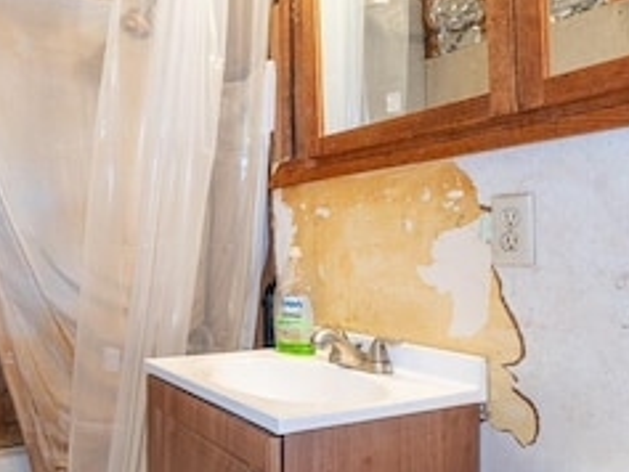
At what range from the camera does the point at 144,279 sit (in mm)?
1380

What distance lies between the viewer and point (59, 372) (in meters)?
1.64

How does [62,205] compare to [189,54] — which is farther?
[62,205]

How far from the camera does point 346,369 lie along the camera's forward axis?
4.25 feet

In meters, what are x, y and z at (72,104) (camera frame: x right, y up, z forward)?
(-0.82, 0.44, 1.79)

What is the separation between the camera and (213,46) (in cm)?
147

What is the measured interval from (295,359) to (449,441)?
0.41 m

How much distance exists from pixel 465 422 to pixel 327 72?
2.92ft

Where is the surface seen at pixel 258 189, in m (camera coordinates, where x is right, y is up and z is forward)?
(-0.19, 0.13, 1.63)

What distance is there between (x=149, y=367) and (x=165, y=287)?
30 centimetres

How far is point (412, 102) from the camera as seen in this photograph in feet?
4.42

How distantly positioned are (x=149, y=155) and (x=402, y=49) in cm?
63

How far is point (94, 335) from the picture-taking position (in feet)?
4.47

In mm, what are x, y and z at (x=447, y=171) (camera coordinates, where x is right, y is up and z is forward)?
(220, 125, 1235)

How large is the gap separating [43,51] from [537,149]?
148 cm

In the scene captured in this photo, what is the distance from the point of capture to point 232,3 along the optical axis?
1.58m

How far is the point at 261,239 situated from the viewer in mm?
1635

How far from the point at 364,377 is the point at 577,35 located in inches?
27.7

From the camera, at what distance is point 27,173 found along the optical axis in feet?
5.51
